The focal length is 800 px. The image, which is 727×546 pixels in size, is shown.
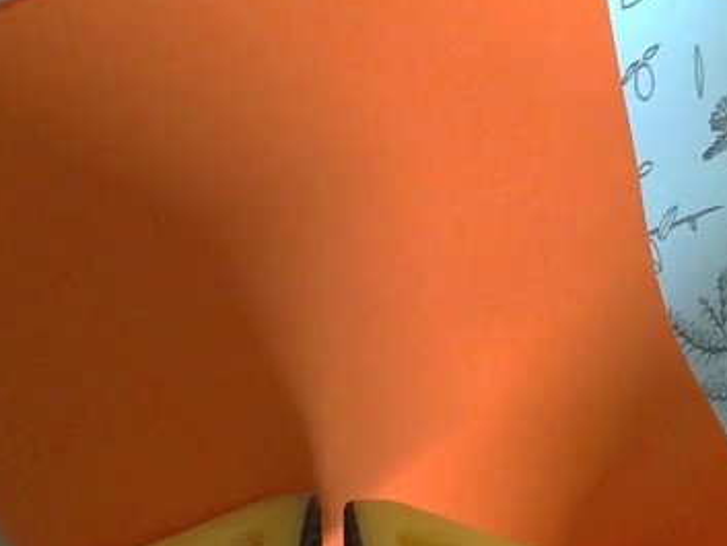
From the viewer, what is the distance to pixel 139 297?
7.7cm

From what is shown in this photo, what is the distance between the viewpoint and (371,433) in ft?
0.332

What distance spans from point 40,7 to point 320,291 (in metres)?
0.042

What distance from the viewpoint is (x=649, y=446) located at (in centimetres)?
14.5

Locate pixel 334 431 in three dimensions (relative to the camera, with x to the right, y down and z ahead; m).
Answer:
(-0.004, 0.019, 0.097)

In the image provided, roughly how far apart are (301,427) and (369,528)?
1.7cm

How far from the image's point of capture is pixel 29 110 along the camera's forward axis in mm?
66

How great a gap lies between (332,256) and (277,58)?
23 mm

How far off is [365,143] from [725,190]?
8.2 cm

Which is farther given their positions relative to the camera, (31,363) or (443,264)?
(443,264)

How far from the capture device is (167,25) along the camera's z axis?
7.2cm

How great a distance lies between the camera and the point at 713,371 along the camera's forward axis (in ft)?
0.507

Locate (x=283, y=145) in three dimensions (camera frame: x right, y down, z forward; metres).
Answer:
(-0.008, -0.013, 0.083)

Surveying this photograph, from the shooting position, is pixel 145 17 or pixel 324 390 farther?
pixel 324 390

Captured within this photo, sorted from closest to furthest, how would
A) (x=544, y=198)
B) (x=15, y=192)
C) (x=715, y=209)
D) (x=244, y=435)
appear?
1. (x=15, y=192)
2. (x=244, y=435)
3. (x=544, y=198)
4. (x=715, y=209)

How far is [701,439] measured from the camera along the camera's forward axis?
15.4cm

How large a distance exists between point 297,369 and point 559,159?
0.158 feet

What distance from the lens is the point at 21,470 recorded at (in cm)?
7.4

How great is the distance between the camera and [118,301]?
7.6cm

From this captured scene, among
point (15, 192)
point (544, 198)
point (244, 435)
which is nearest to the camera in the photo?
point (15, 192)

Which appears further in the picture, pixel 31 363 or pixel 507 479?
pixel 507 479

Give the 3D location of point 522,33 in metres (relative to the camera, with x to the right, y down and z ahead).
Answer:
(0.020, -0.030, 0.102)

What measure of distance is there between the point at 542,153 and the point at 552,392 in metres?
0.037
